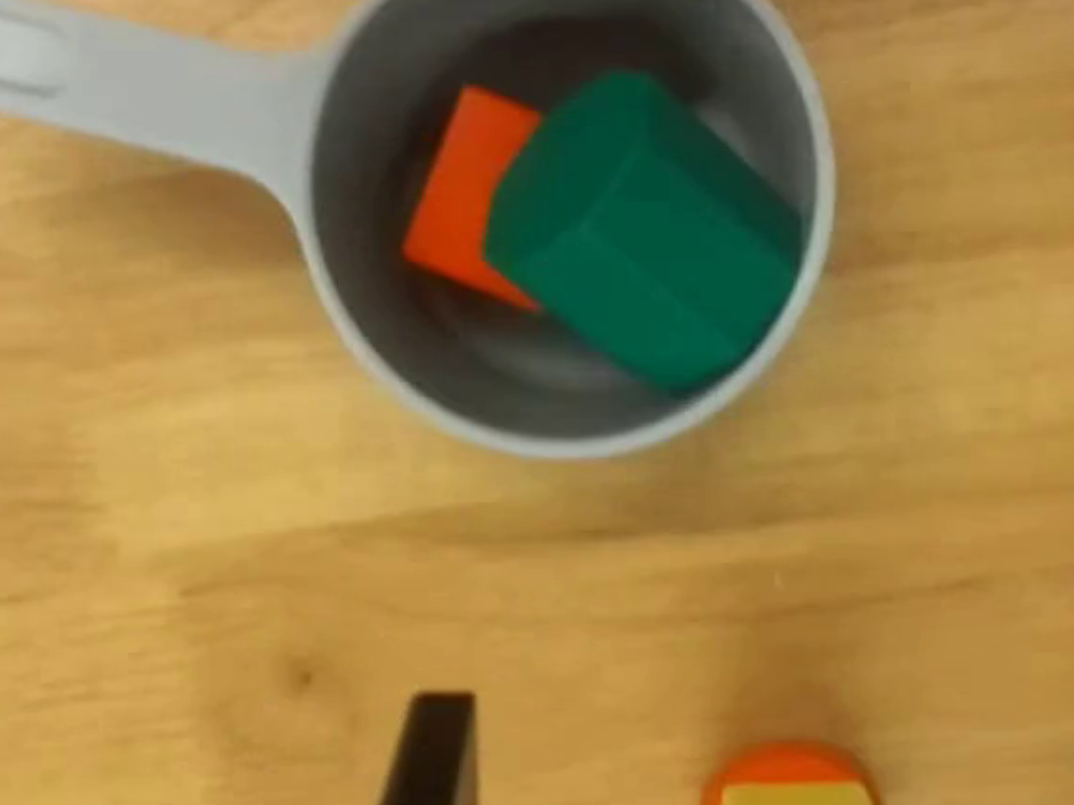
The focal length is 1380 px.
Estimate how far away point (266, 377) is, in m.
0.289
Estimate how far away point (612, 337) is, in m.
0.222
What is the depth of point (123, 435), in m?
0.293
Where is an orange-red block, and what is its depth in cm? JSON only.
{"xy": [471, 190], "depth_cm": 24.2}
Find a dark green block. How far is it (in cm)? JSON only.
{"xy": [646, 228], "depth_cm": 20.8}
